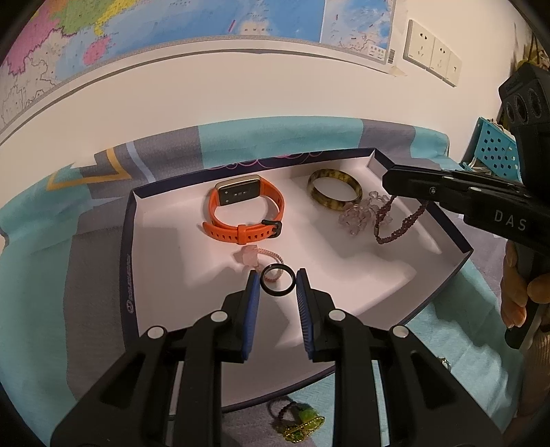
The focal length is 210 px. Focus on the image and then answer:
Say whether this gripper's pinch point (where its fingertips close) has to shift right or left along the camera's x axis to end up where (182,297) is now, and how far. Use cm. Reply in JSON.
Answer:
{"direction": "left", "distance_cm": 6.7}

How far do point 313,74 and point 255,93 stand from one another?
0.086 metres

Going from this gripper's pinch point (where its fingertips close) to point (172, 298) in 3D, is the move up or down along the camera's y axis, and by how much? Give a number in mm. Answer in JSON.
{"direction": "down", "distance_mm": 20}

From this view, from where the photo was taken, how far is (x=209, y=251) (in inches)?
6.40

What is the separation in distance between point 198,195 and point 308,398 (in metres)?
0.195

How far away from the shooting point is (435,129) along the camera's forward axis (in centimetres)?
39.7

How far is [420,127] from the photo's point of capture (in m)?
0.372

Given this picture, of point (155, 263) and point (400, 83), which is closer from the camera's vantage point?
point (155, 263)

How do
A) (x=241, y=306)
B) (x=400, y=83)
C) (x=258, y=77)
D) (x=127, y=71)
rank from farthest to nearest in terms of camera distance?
(x=400, y=83)
(x=258, y=77)
(x=127, y=71)
(x=241, y=306)

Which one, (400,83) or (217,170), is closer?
(217,170)

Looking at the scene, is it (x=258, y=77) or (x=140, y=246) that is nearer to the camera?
(x=140, y=246)

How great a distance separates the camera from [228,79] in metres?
0.207

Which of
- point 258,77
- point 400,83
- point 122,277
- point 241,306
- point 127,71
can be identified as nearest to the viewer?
point 241,306

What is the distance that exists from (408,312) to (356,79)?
0.319 metres

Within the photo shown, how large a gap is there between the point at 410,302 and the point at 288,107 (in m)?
0.273

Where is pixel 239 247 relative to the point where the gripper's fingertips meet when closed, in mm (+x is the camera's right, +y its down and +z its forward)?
(-29, -14, 37)

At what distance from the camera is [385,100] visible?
300 mm

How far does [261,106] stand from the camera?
24.7 centimetres

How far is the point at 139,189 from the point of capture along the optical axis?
0.167 m

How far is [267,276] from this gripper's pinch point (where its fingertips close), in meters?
0.021

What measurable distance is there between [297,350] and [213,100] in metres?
0.268

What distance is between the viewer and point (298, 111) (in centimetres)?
27.0

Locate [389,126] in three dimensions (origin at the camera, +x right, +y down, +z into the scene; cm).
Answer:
(21.5, -18.0, 33.0)

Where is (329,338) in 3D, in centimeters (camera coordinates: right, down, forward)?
(2.0, 4.4, 6.9)

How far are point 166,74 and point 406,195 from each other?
264 millimetres

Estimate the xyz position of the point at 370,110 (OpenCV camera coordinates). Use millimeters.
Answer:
(165, -195, 307)

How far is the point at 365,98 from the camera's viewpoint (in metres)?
0.287
